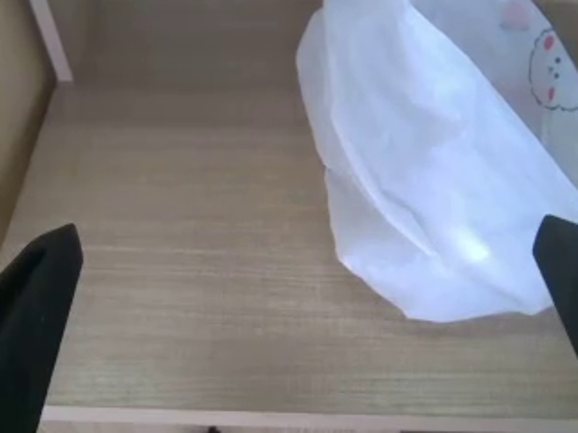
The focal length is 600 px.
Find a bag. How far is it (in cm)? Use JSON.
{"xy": [461, 144], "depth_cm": 38.8}
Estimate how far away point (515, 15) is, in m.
0.518
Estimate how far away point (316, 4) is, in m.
0.663
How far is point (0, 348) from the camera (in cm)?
9.2
